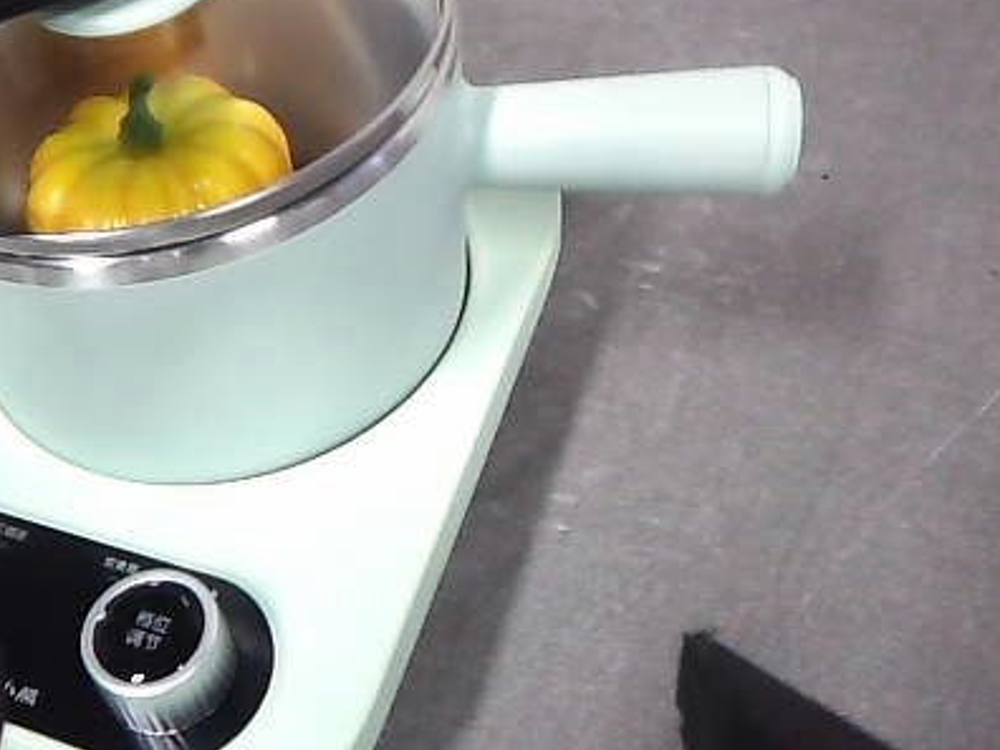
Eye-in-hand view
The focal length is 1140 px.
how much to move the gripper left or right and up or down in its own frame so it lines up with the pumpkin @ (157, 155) 4.9 cm to the left, then 2.3 cm up
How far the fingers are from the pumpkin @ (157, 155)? 21.8 cm
